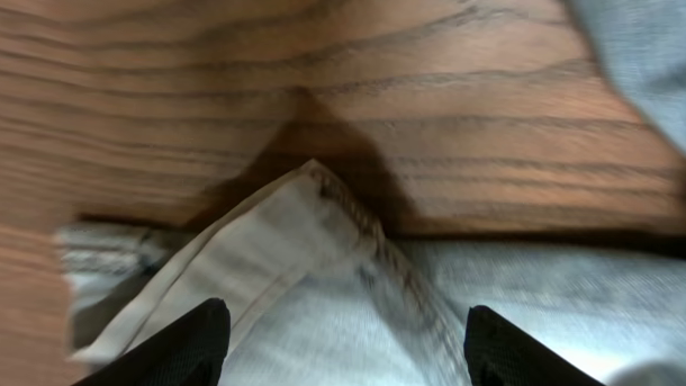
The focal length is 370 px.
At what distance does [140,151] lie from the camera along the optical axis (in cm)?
13.2

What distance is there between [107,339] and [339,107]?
0.116 metres

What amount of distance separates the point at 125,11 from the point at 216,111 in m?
0.038

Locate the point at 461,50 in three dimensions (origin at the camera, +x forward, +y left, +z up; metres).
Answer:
(0.107, -0.035, 0.043)

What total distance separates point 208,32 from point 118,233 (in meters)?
0.087

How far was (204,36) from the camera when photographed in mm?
111

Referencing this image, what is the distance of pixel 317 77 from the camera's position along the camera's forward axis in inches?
4.51

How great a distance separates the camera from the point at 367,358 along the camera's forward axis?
150mm

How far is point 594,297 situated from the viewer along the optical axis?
0.123 metres

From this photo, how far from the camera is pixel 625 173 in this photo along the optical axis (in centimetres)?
12.3

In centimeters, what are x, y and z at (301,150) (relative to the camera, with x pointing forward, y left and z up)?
(12.7, 1.4, 1.5)

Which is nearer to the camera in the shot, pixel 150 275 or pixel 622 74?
pixel 622 74

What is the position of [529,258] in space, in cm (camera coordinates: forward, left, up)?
(13.1, -6.8, -2.4)

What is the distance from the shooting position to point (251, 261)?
12.5 cm

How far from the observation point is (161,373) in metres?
0.065

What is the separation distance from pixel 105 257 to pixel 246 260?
62 mm

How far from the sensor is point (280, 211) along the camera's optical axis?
117 millimetres

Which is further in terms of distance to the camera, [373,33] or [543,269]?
[543,269]

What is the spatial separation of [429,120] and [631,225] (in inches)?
3.45

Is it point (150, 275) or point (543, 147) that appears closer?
point (543, 147)

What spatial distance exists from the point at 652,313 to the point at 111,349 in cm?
18.8
